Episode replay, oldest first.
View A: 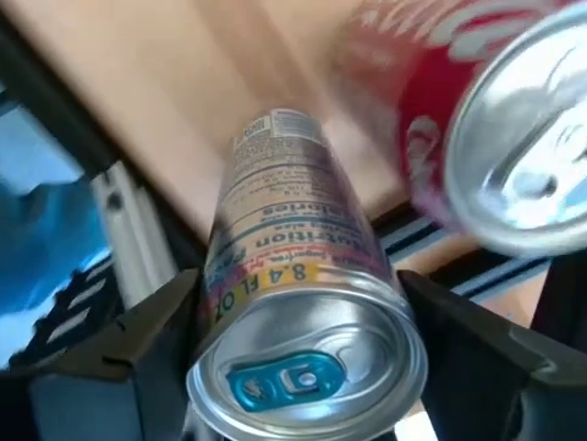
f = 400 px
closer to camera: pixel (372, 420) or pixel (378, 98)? Pixel (372, 420)
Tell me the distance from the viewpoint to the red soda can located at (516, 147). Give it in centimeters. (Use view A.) About 8.6 centimeters
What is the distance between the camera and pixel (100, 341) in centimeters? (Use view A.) About 6.3 centimeters
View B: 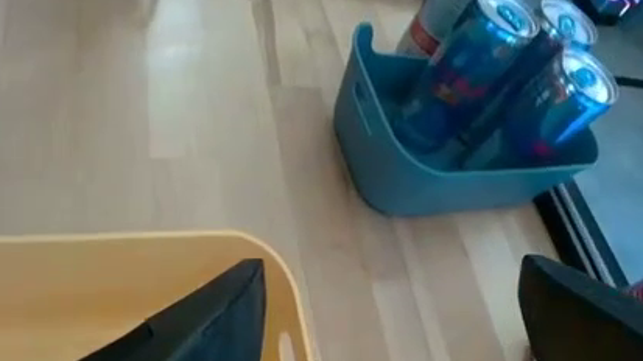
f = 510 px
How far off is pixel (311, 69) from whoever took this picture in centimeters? About 46.6 centimeters
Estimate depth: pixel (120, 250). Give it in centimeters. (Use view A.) About 19.9 centimeters
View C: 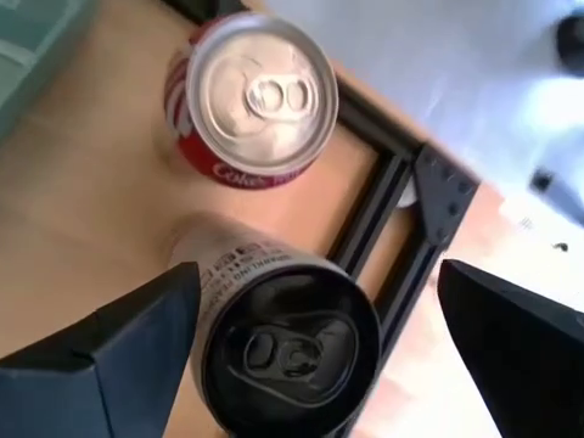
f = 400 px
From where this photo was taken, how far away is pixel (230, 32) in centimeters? About 13.3 centimeters
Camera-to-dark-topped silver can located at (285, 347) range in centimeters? About 11.9 centimeters
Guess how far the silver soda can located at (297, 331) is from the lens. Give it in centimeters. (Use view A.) About 8.2 centimeters
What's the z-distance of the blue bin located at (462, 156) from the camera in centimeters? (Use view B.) About 43.7 centimeters
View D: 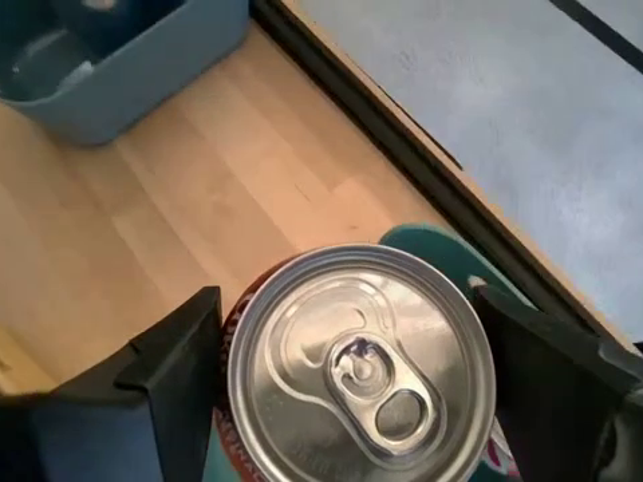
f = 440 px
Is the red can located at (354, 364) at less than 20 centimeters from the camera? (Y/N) Y
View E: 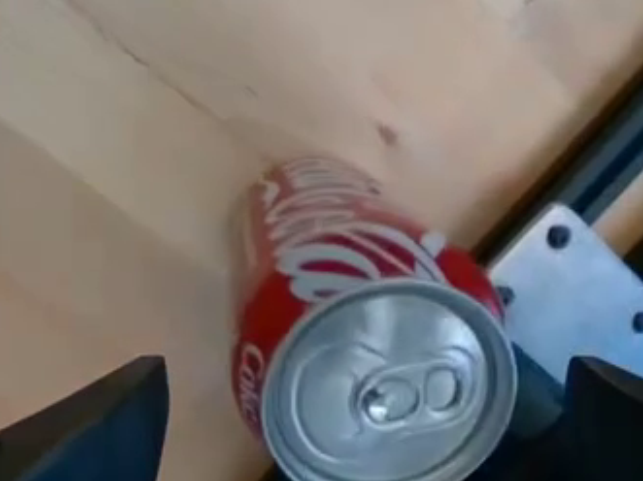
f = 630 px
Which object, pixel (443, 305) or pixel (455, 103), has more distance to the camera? Pixel (455, 103)
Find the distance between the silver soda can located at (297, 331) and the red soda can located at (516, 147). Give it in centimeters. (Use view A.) About 6.0 centimeters
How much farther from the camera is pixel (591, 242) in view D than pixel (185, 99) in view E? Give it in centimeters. 97.3 centimeters
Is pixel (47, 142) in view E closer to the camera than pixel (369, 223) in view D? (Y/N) Y
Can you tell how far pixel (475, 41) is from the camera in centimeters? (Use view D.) About 139.4 centimeters
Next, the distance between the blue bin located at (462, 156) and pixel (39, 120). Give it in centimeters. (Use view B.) About 32.5 centimeters
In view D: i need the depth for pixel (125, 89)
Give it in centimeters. About 29.4 centimeters
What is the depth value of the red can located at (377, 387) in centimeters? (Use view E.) About 12.8 centimeters
